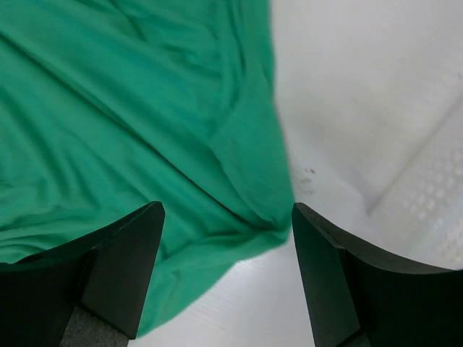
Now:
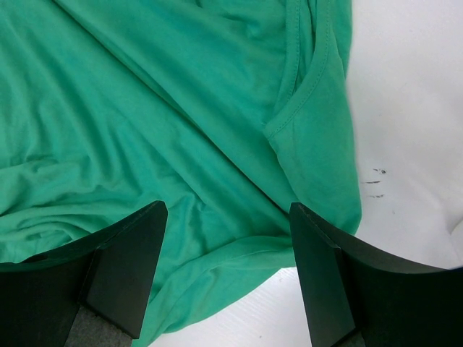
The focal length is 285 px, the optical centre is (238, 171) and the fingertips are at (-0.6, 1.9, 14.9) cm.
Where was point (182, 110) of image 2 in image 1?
[134, 130]
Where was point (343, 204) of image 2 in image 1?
[281, 202]
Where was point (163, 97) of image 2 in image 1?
[116, 120]
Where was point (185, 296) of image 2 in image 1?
[150, 300]
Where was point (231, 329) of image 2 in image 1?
[195, 325]
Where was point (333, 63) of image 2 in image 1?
[261, 84]
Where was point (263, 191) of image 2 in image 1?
[213, 196]
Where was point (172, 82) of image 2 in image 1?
[123, 105]
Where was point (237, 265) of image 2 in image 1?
[196, 265]
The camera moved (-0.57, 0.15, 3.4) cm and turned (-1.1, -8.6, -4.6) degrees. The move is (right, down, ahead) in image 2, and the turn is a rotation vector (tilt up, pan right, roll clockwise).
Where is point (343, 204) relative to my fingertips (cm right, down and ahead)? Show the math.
Same point in image 1: (281, 202)
Lens distortion: small
Without the rotation = (281, 202) rotated by (1.1, 8.6, 4.6) degrees = (323, 203)
Parallax in x = 323 - 343 = -20 px
Pixels from centre = 323 - 238 = 85 px
Depth = (focal length * move right - pixels from centre * move ahead) / parallax = (285 * (-0.57) - 85 * 3.4) / (-20) = (-162.45 - 289) / (-20) = -451.45 / (-20) = 22.6 cm
Right of the camera = (x - centre x) * depth / focal length = (343 - 238) * 22.6 / 285 = 8.3 cm
Down from the camera = (y - centre y) * depth / focal length = (204 - 171) * 22.6 / 285 = 2.6 cm
From the fingertips = (right, down, depth) - fingertips = (8.3, 2.6, 22.6) - (-0.6, 1.9, 14.9) = (8.9, 0.7, 7.7) cm
Would the fingertips close on that exact spot? no
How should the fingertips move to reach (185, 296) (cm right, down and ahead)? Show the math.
Same point in image 1: (150, 300)
Lens distortion: small
Without the rotation = (150, 300) rotated by (1.1, 8.6, 4.6) degrees = (186, 284)
Parallax in y = 284 - 296 = -12 px
Pixels from centre = 284 - 171 = 113 px
Depth = (focal length * move down - pixels from centre * move ahead) / parallax = (285 * 0.15 - 113 * 3.4) / (-12) = (42.75 - 384.2) / (-12) = -341.45 / (-12) = 28.5 cm
Right of the camera = (x - centre x) * depth / focal length = (185 - 238) * 28.5 / 285 = -5.3 cm
Down from the camera = (y - centre y) * depth / focal length = (296 - 171) * 28.5 / 285 = 12.5 cm
From the fingertips = (right, down, depth) - fingertips = (-5.3, 12.5, 28.5) - (-0.6, 1.9, 14.9) = (-4.7, 10.6, 13.6) cm
Would the fingertips close on that exact spot? no
